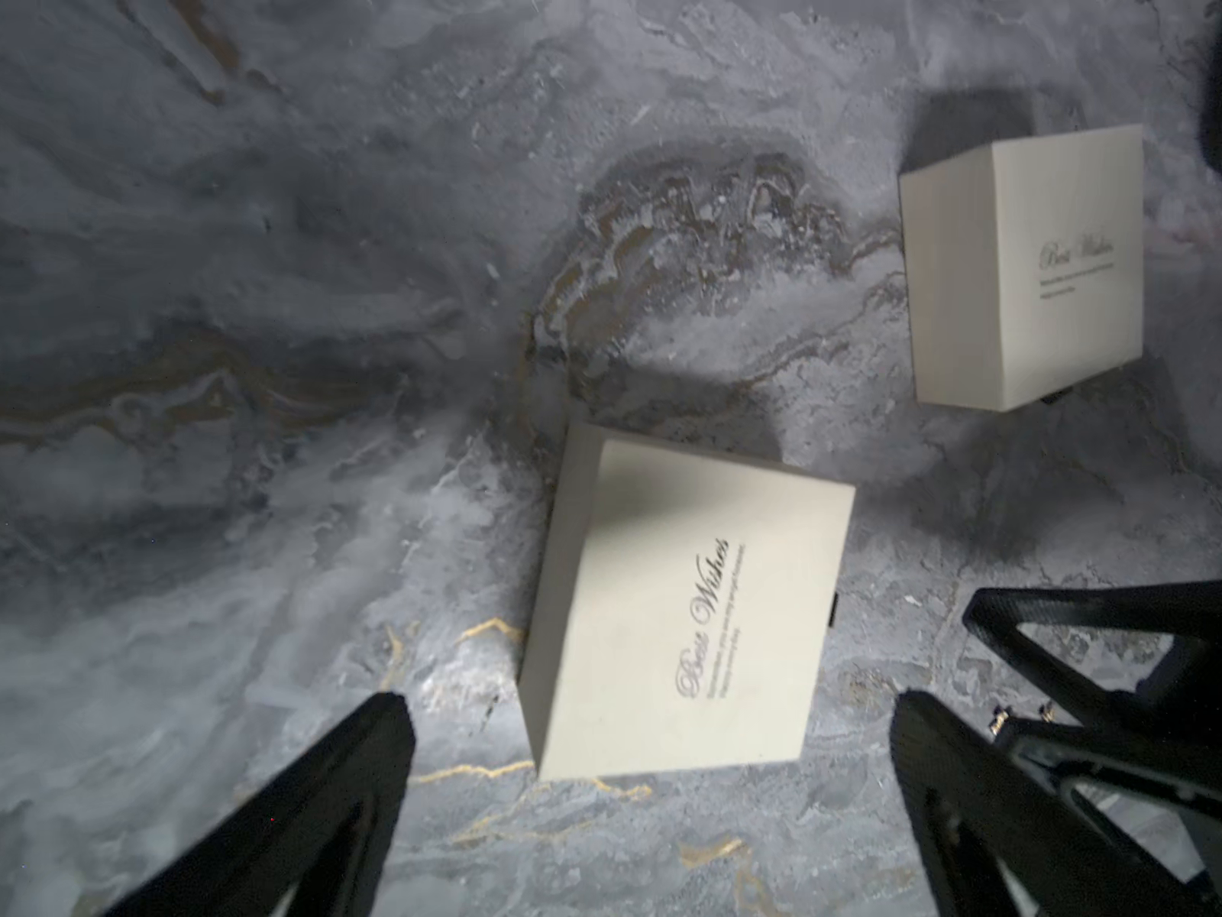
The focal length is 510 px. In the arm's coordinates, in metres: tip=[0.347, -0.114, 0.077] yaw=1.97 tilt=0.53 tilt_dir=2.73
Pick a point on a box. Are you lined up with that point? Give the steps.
Box: at (693, 552)
Where the gripper would land: (603, 640)
Gap right in the image ≈ 0.024 m
Gap up in the image ≈ 0.018 m
Image right, in the arm's axes = (cos(yaw), sin(yaw)) = (cos(1.97), sin(1.97)) = (-0.389, 0.921)
Image up, in the arm's axes = (-sin(yaw), cos(yaw)) = (-0.921, -0.389)
Move = gap right × image right + gap up × image up = 0.024 × (-0.389, 0.921) + 0.018 × (-0.921, -0.389) = (-0.026, 0.015) m
Goal = tip + move = (0.347, -0.114) + (-0.026, 0.015) = (0.321, -0.099) m
Length of the move = √((-0.026)² + 0.015²) = 0.030 m
Lined up (within 0.02 m)? 0.030 ≥ 0.02, so no
